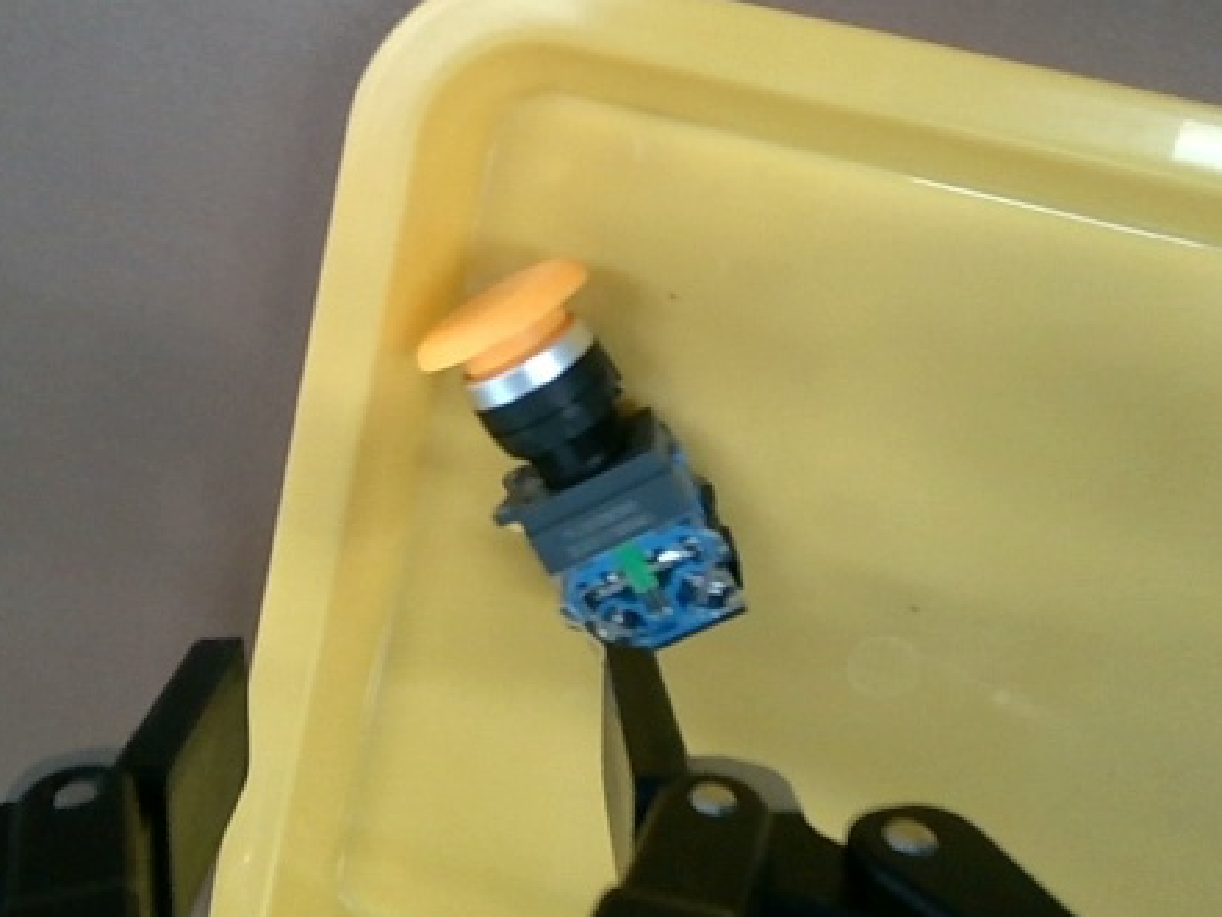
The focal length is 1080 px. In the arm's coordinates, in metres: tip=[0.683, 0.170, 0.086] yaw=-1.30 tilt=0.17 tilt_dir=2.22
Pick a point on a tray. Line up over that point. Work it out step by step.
Tray: pixel (1007, 344)
Going straight down, the gripper lands at: (507, 505)
Offset right in the picture ≈ 0.105 m
Offset up in the picture ≈ 0.039 m
Picture right, in the arm's axes = (cos(yaw), sin(yaw)) = (cos(-1.30), sin(-1.30)) = (0.267, -0.964)
Picture up, in the arm's axes = (-sin(yaw), cos(yaw)) = (0.964, 0.267)
Move = offset right × picture right + offset up × picture up = 0.105 × (0.267, -0.964) + 0.039 × (0.964, 0.267) = (0.066, -0.091) m
Target = tip + move = (0.683, 0.170) + (0.066, -0.091) = (0.749, 0.079) m
Distance to move = √(0.066² + (-0.091)²) = 0.112 m
Lined up before moving (within 0.02 m)? 0.112 ≥ 0.02, so no
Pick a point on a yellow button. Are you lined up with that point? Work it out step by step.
Yellow button: pixel (497, 331)
Going straight down, the gripper lands at: (507, 505)
Offset right in the picture ≈ 0.004 m
Offset up in the picture ≈ 0.048 m
Picture right, in the arm's axes = (cos(yaw), sin(yaw)) = (cos(-1.30), sin(-1.30)) = (0.267, -0.964)
Picture up, in the arm's axes = (-sin(yaw), cos(yaw)) = (0.964, 0.267)
Move = offset right × picture right + offset up × picture up = 0.004 × (0.267, -0.964) + 0.048 × (0.964, 0.267) = (0.047, 0.009) m
Target = tip + move = (0.683, 0.170) + (0.047, 0.009) = (0.730, 0.179) m
Distance to move = √(0.047² + 0.009²) = 0.048 m
Lined up (within 0.02 m)? 0.048 ≥ 0.02, so no
